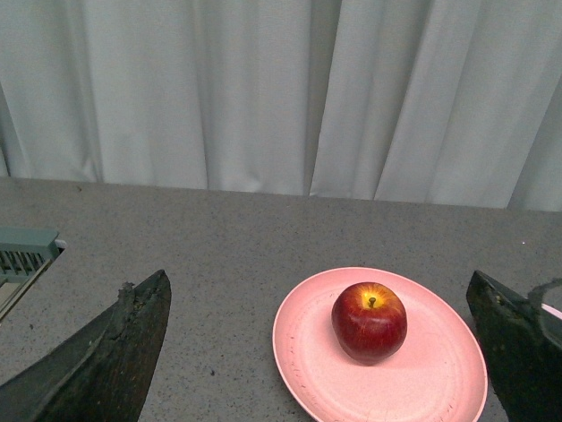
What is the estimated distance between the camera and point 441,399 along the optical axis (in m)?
0.356

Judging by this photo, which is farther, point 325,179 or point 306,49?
point 325,179

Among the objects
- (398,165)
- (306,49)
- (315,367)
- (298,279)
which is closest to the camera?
(315,367)

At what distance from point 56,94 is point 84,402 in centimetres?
69.7

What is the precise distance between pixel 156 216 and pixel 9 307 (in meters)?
0.242

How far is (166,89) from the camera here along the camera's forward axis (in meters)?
0.600

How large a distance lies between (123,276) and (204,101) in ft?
1.046

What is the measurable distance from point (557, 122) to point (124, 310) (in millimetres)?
779

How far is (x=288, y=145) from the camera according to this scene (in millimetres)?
646

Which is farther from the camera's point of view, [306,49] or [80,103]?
[80,103]

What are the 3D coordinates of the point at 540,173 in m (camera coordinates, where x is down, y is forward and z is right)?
(-0.072, 0.678, 0.497)

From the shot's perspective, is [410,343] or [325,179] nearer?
[410,343]

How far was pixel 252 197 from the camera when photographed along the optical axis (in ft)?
2.246

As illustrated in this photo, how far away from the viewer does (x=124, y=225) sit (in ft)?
1.939

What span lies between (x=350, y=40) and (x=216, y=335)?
457mm

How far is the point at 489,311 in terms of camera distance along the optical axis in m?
0.088

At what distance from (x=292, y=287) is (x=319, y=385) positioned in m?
0.151

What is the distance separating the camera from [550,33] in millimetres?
540

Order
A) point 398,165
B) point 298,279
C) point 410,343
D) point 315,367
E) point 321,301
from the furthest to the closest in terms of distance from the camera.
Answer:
point 398,165 → point 298,279 → point 321,301 → point 410,343 → point 315,367

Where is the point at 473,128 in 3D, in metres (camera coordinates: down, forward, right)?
(-0.144, 0.621, 0.337)

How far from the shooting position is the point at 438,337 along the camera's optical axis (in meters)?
0.415

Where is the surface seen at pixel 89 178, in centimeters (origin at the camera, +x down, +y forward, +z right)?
(-6.4, 71.0, -38.0)

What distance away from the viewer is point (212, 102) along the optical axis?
61.8 centimetres
